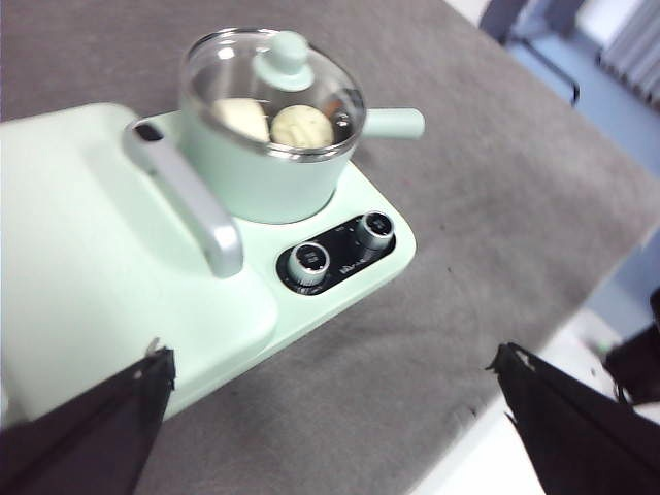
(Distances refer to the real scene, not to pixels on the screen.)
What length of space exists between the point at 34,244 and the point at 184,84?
159 millimetres

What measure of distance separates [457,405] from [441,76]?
1.839ft

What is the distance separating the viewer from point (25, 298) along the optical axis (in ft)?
0.952

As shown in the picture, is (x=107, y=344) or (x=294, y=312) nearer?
(x=107, y=344)

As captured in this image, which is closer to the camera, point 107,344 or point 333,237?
point 107,344

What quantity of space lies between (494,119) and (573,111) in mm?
207

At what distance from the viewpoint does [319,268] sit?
1.266 ft

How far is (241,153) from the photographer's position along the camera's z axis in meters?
0.353

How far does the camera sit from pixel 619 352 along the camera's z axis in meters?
0.523

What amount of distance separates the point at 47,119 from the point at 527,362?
0.405m

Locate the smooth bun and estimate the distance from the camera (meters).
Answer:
(239, 116), 0.383 meters

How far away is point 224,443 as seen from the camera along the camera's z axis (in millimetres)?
357

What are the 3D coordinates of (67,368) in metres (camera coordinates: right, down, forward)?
(-0.157, 0.070, 0.273)

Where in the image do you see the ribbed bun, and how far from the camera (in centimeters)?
[301, 126], 38.6 centimeters

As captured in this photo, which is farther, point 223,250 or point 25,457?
point 223,250

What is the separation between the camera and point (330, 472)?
1.209ft

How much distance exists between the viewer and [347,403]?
0.405m

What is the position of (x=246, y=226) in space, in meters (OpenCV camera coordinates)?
(-0.080, -0.019, 0.411)

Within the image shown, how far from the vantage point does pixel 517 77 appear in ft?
2.851
